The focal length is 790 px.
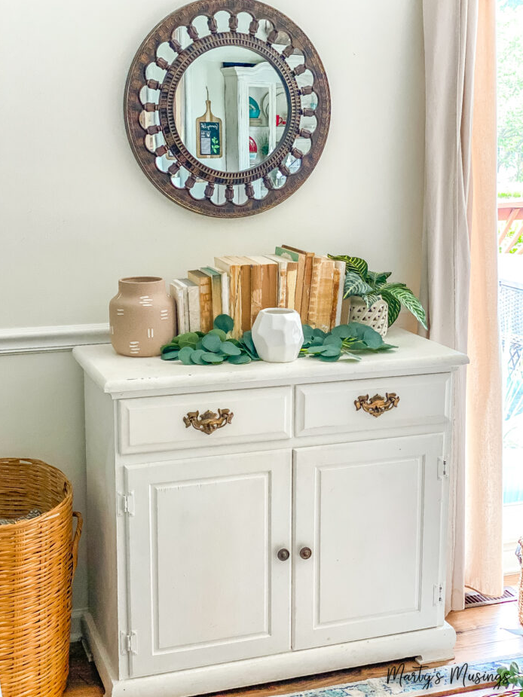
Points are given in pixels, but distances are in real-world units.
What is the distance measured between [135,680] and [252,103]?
157cm

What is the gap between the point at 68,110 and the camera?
6.93ft

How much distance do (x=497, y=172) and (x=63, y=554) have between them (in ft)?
5.72

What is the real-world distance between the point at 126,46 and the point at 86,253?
0.57 metres

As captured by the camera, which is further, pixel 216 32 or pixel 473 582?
pixel 473 582

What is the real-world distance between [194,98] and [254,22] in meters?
0.27

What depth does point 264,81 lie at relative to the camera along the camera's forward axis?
7.39ft

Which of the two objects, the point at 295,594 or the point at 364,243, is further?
the point at 364,243

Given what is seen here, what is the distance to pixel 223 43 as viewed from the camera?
2.18 meters

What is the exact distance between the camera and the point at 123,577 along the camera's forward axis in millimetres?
1926

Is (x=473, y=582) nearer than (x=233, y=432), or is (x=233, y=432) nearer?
(x=233, y=432)

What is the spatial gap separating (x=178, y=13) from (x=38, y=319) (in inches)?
35.9

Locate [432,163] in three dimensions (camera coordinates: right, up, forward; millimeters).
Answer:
(511, 551, 2360)

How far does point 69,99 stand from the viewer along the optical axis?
211cm

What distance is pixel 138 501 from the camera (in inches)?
74.5

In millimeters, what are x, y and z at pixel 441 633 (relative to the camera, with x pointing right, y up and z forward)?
(505, -800, 2220)

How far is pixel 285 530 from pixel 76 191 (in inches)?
42.0

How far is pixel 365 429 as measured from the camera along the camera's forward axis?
2.06m

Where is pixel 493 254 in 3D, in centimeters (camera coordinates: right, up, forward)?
(72, 29, 246)

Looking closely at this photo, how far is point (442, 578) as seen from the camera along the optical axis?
220 cm

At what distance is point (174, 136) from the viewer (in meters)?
2.18
